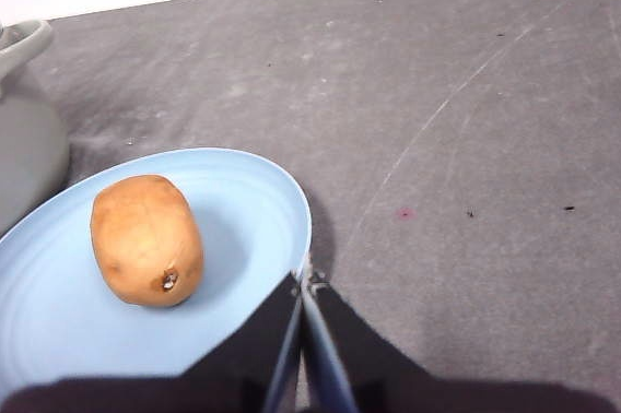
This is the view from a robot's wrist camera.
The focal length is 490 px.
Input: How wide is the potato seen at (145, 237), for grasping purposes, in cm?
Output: 5.2 cm.
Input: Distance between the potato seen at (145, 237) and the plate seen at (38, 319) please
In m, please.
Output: 0.098 m.
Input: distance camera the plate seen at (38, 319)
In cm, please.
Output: 28.0 cm.
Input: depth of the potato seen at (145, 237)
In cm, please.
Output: 24.0 cm.
